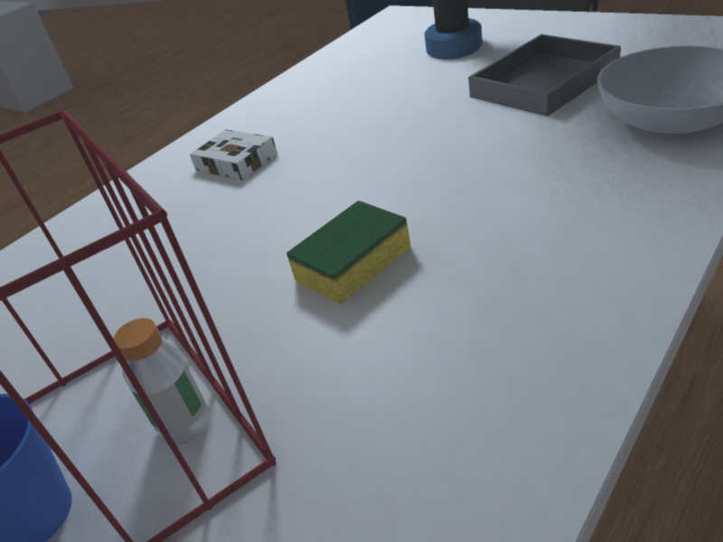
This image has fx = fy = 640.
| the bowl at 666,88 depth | 774 millimeters. |
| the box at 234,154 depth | 816 millimeters. |
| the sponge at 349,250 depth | 591 millimeters. |
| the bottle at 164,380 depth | 456 millimeters. |
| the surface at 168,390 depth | 462 millimeters. |
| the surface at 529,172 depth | 706 millimeters. |
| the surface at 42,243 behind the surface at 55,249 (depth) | 264 millimeters. |
